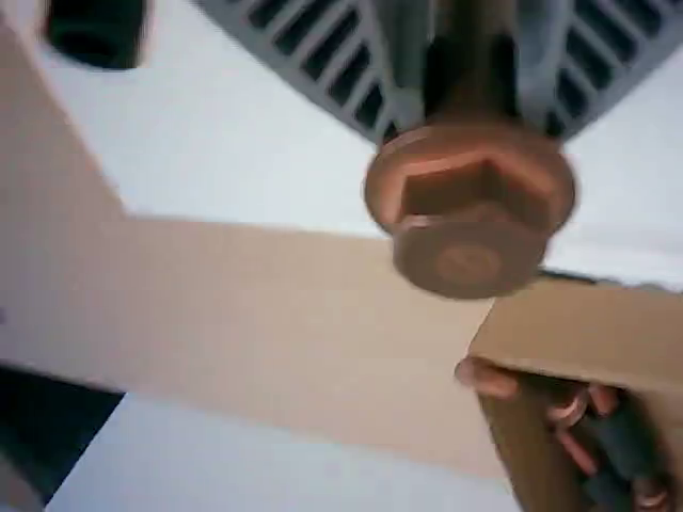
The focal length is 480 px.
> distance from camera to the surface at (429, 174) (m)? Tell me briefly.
Around 0.081 m.
